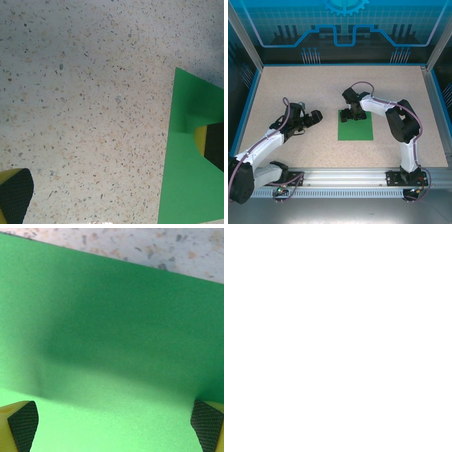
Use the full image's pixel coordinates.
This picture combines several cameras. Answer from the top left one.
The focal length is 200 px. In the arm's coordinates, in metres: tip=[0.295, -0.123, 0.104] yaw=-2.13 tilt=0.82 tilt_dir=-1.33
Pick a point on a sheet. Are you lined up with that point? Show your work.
Sheet: at (190, 183)
Spot straight below the gripper: (62, 152)
Offset right in the picture ≈ 0.170 m
Offset up in the picture ≈ -0.053 m
Picture right, in the arm's axes = (cos(yaw), sin(yaw)) = (cos(-2.13), sin(-2.13)) = (-0.531, -0.848)
Picture up, in the arm's axes = (-sin(yaw), cos(yaw)) = (0.848, -0.531)
Move = offset right × picture right + offset up × picture up = 0.170 × (-0.531, -0.848) + (-0.053) × (0.848, -0.531) = (-0.135, -0.116) m
New position = tip + move = (0.295, -0.123) + (-0.135, -0.116) = (0.160, -0.239) m
Distance to move = √((-0.135)² + (-0.116)²) = 0.178 m
Lined up (within 0.02 m)? 0.178 ≥ 0.02, so no
